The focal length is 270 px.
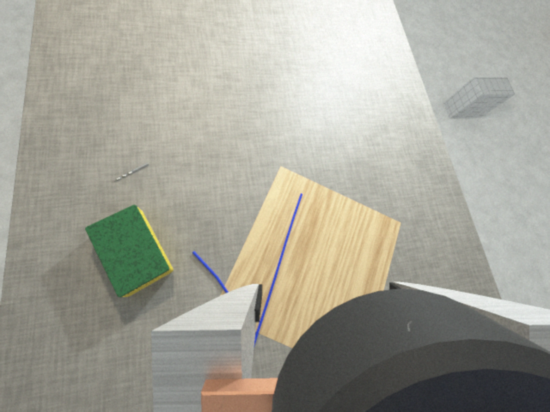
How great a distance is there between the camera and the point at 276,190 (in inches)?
18.17

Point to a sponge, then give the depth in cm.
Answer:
[129,251], 36.1 cm

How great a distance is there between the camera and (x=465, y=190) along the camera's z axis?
1.62m

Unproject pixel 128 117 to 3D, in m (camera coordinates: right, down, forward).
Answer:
(-0.249, -0.151, 0.454)

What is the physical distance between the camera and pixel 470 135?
69.34 inches

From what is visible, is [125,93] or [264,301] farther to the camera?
[125,93]

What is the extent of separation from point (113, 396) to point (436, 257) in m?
0.53

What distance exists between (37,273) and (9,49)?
5.600ft

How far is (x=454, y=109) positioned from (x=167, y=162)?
1.94 m

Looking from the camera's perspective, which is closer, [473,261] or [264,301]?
[264,301]

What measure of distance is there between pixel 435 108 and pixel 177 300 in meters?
2.00

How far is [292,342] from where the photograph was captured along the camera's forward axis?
1.295ft

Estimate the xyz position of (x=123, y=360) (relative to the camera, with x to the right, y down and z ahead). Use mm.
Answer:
(-200, 203, 352)

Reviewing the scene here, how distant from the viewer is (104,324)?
0.36m

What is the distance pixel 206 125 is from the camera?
0.47 meters

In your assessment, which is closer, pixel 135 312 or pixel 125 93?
pixel 135 312

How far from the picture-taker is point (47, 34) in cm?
47.3

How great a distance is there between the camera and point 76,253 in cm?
37.9
